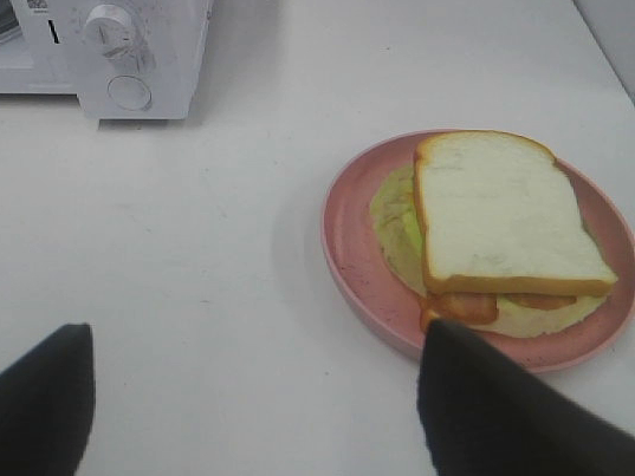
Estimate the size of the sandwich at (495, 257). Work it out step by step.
Actual size ≈ 15.8 cm
Endpoints: (434, 134), (535, 336)
Size in pixels = √((535 − 434)² + (336 − 134)²) = 226 px
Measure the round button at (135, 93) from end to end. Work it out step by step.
Actual size ≈ 3.7 cm
Endpoints: (108, 93), (150, 93)
Size in pixels = 150 − 108 = 42 px
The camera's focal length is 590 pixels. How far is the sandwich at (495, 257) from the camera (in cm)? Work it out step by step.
Depth = focal length × actual size ÷ size in pixels = 590 × 15.8 ÷ 226 = 41.2 cm
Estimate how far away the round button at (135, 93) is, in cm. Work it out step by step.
Depth = focal length × actual size ÷ size in pixels = 590 × 3.7 ÷ 42 = 52.0 cm
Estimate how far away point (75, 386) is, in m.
0.106
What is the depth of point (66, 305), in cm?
42.3
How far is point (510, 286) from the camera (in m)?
0.368
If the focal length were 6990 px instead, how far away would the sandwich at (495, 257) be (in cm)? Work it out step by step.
Depth = focal length × actual size ÷ size in pixels = 6990 × 15.8 ÷ 226 = 488.7 cm
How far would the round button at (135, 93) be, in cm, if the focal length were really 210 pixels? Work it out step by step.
Depth = focal length × actual size ÷ size in pixels = 210 × 3.7 ÷ 42 = 18.5 cm
